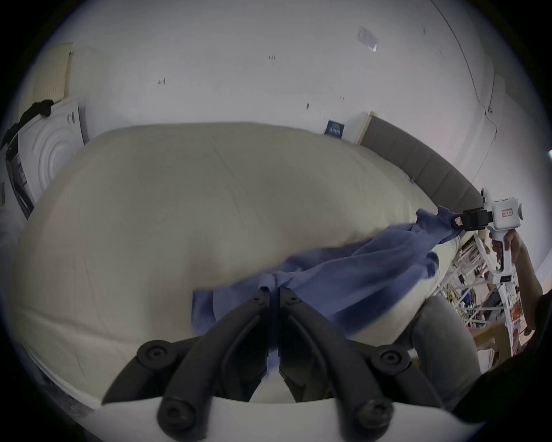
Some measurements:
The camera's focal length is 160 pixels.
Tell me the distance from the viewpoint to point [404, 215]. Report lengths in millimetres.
510
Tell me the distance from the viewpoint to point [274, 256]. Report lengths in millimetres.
270
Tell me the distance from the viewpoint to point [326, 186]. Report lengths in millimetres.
483
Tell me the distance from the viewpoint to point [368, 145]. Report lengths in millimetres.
1131
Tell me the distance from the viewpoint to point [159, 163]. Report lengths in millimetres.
383
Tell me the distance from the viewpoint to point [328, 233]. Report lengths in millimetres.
339
